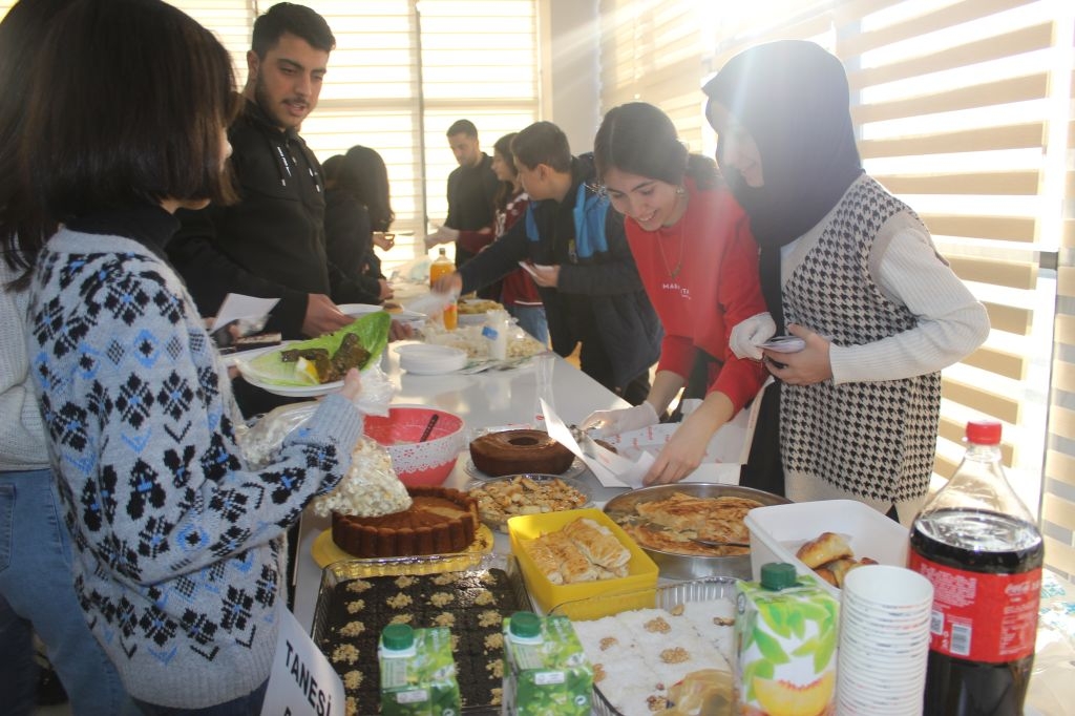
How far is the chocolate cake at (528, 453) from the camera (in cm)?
165.9
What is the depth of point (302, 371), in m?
1.69
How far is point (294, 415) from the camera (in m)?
1.31
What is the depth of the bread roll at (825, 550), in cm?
96.2
